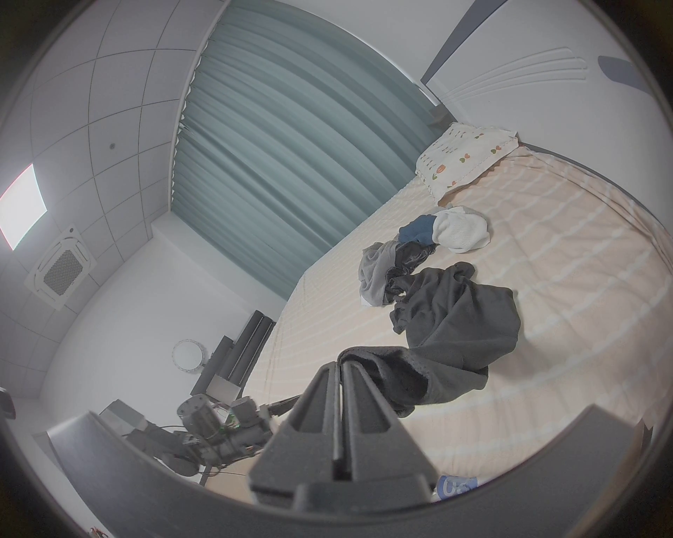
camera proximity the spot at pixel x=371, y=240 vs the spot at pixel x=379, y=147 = The spot at pixel x=371, y=240.
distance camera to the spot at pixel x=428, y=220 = 50.5 cm.
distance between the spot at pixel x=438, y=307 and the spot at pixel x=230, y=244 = 300.7 cm.
